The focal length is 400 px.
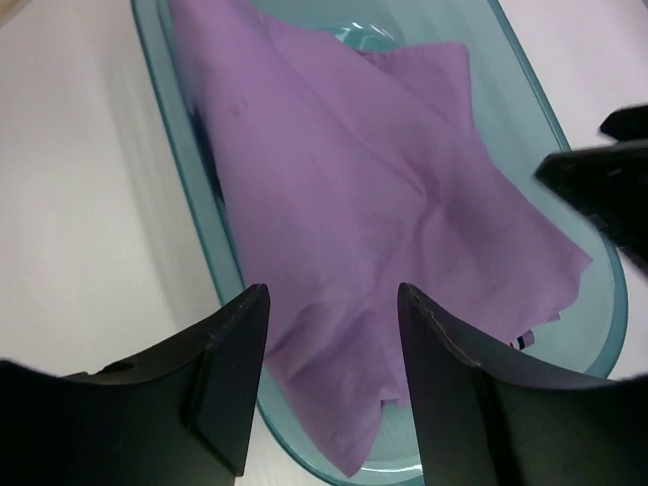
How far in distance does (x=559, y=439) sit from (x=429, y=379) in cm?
5.2

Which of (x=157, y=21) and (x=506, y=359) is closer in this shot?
(x=506, y=359)

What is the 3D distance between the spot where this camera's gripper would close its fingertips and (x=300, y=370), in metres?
0.051

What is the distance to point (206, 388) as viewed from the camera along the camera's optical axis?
0.079 metres

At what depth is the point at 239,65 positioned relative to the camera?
0.204 metres

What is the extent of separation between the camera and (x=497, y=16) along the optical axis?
0.988 ft

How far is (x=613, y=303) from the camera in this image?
26.9 cm

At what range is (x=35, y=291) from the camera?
0.808ft

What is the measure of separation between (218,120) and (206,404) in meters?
0.157

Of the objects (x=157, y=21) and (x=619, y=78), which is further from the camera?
(x=619, y=78)

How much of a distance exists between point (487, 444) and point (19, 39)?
37.5cm

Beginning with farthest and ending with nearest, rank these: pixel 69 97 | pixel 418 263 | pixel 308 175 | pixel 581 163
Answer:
pixel 69 97 → pixel 418 263 → pixel 308 175 → pixel 581 163

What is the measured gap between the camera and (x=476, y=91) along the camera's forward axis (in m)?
0.341

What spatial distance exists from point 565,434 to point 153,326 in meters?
0.257

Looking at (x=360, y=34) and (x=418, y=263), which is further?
(x=360, y=34)

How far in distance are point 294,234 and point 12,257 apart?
0.629 feet

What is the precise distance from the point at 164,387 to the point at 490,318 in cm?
22.0

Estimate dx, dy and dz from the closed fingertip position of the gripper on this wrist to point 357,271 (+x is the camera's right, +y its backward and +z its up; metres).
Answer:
(0.014, -0.062, 0.004)

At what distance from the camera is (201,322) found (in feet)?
0.347

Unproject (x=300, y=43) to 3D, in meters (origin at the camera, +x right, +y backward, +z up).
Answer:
(-0.019, -0.253, 0.129)

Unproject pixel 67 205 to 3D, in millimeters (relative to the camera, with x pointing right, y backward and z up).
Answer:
(-176, -263, 26)

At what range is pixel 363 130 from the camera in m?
0.249

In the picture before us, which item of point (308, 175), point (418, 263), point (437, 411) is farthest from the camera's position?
point (418, 263)

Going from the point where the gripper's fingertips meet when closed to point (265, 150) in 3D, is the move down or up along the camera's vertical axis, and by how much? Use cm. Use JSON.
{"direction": "up", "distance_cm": 6.6}

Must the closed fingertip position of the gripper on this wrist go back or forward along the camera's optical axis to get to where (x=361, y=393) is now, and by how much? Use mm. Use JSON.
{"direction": "forward", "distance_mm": 38}

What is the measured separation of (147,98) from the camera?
0.294 metres

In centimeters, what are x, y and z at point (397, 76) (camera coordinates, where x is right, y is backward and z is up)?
(5.0, -28.7, 12.2)
